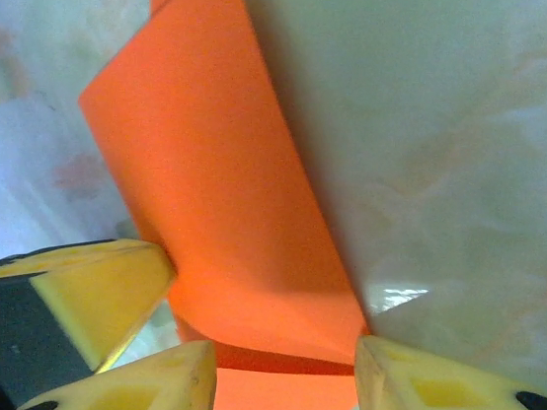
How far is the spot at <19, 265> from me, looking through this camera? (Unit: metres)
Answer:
0.144 m from the camera.
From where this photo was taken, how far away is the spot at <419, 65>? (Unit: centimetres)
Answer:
Estimated at 6.3 cm.
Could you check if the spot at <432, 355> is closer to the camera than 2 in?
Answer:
nope
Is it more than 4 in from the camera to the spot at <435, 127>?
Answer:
nope
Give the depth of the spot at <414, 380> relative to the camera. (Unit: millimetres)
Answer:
Approximately 69 mm.
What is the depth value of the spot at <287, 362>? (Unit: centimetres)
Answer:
Depth: 11.6 cm.
